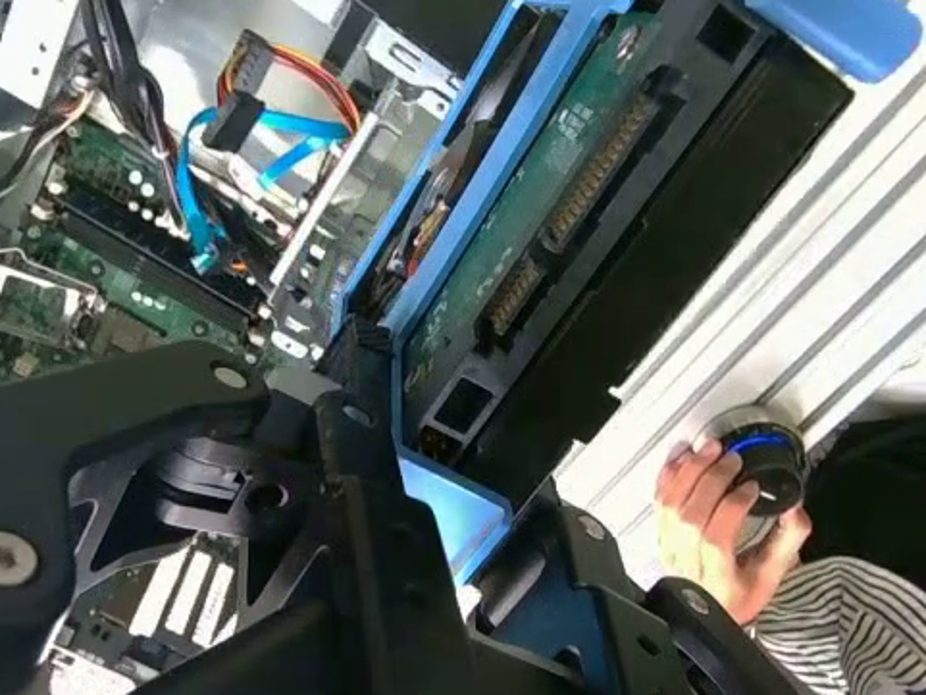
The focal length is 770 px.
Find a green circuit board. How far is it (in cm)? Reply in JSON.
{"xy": [551, 189], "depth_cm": 11.7}
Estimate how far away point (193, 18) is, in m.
0.424
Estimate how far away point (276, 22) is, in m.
0.424
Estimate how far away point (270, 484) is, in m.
0.109
